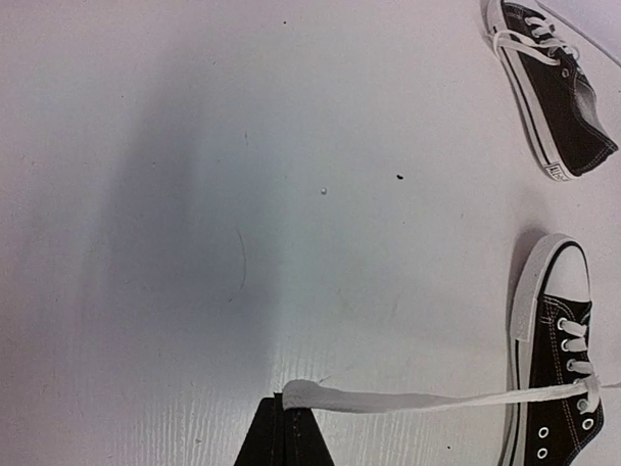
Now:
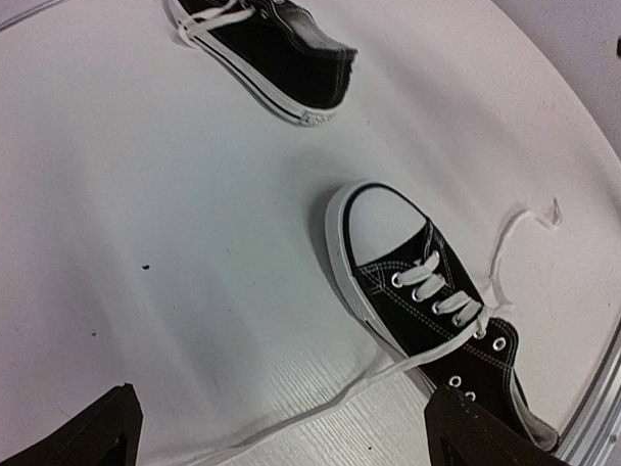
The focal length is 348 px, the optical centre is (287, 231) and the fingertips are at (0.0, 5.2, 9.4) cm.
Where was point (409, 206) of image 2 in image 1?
[586, 281]
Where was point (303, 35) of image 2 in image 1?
[581, 107]
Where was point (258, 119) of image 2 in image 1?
[520, 142]
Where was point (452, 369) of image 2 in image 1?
[548, 421]
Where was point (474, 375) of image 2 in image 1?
[556, 436]
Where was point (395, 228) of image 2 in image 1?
[576, 287]
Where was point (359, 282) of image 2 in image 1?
[537, 306]
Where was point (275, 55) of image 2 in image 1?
[558, 107]
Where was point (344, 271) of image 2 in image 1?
[532, 291]
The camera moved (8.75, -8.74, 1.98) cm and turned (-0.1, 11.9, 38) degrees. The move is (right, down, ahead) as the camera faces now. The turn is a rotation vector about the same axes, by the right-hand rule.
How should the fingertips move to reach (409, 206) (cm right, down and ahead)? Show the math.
Same point in image 1: (586, 281)
Lens distortion: too large to triangulate
Estimated depth ≈ 23.7 cm
Right of the camera ≈ 8.6 cm
Down from the camera ≈ -1.8 cm
From the fingertips = (right, down, depth) − fingertips = (8.6, -1.8, 23.7) − (0.0, 5.2, 9.4) = (8.6, -7.0, 14.3) cm
Would the fingertips close on that exact spot? no
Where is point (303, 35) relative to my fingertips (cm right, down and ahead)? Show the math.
Same point in image 1: (581, 107)
Lens distortion: too large to triangulate
Estimated depth ≈ 25.2 cm
Right of the camera ≈ 1.3 cm
Down from the camera ≈ -15.9 cm
From the fingertips = (right, down, depth) − fingertips = (1.3, -15.9, 25.2) − (0.0, 5.2, 9.4) = (1.3, -21.1, 15.8) cm
Would the fingertips close on that exact spot? no
